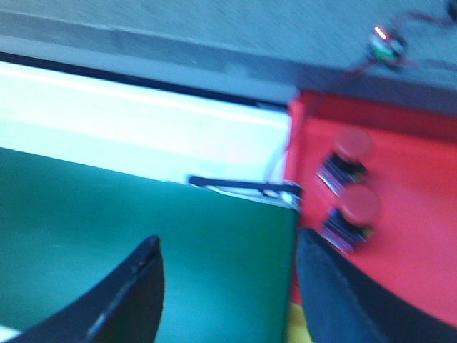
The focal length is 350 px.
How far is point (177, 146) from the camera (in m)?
0.435
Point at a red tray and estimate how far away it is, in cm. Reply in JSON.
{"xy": [410, 254], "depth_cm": 36.4}
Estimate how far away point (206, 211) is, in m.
0.314
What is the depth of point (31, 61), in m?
0.504
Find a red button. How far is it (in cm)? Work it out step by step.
Location: (359, 203)
Opposite edges: (348, 221), (369, 189)
Apparent span = sqrt((369 - 348)**2 + (221 - 189)**2) = 38 px
Physical span ~ 3.5 cm
Depth = focal length * physical span / apparent span = 350 * 3.5 / 38 = 32.2 cm
